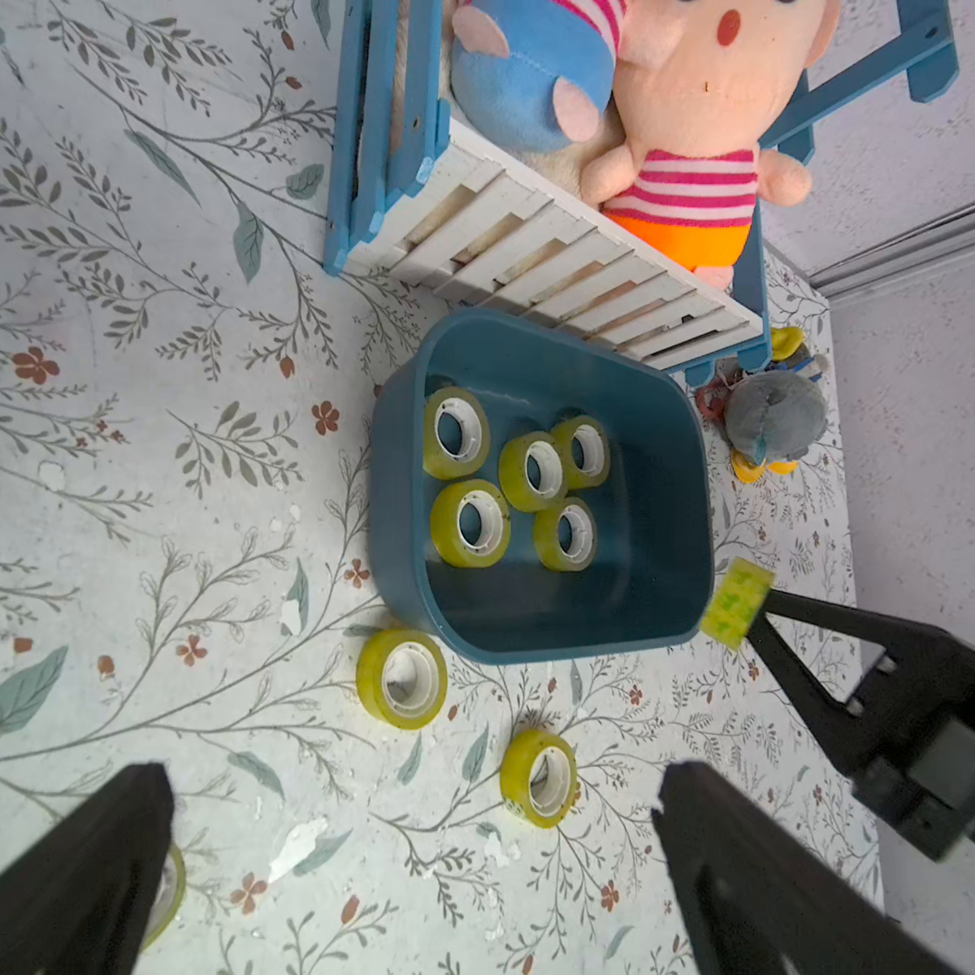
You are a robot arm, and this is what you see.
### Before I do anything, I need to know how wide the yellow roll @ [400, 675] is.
5.0 centimetres

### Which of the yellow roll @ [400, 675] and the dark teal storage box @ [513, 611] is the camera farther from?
the dark teal storage box

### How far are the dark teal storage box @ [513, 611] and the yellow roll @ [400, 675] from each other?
9.2 centimetres

